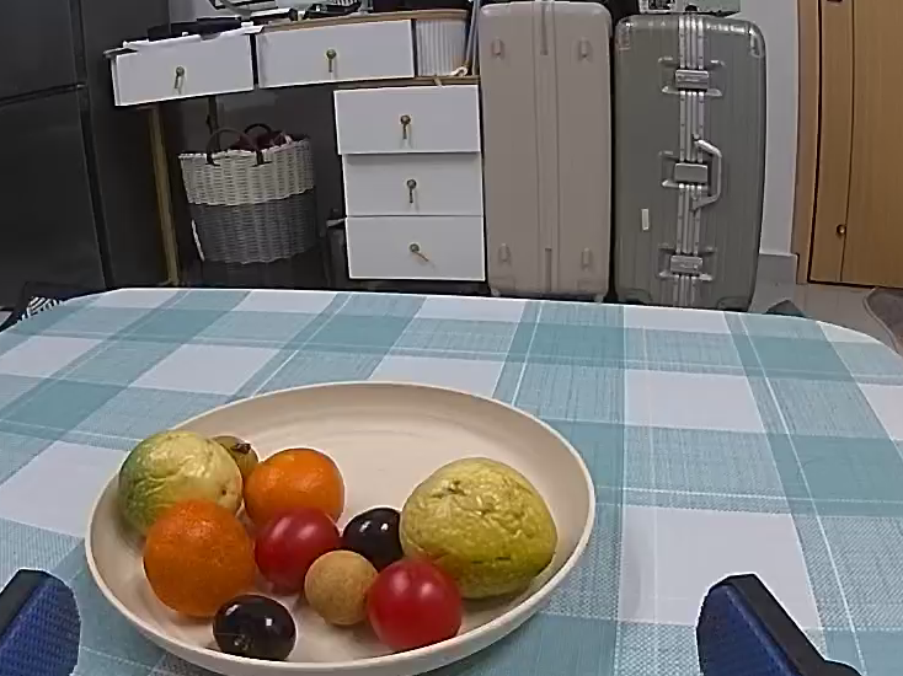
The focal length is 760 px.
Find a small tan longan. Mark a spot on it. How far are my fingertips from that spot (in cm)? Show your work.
Where the fingertips would meet: at (395, 582), depth ≈ 12.9 cm
Small tan longan: at (340, 585), depth ≈ 23.9 cm
Forward = object depth − fingertip depth = 23.9 − 12.9 = 11.0 cm
Right of the fingertips ≈ -1.7 cm
Down from the fingertips ≈ 3.2 cm
Straight-line distance = √(forward² + right² + down²) = √(11.0² + (-1.7)² + 3.2²) = 11.6 cm
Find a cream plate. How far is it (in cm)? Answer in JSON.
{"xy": [476, 423], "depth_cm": 35.6}
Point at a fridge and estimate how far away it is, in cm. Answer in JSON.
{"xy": [57, 66], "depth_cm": 203.5}
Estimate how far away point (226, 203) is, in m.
1.995
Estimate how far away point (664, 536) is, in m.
0.290
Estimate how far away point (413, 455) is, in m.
0.353
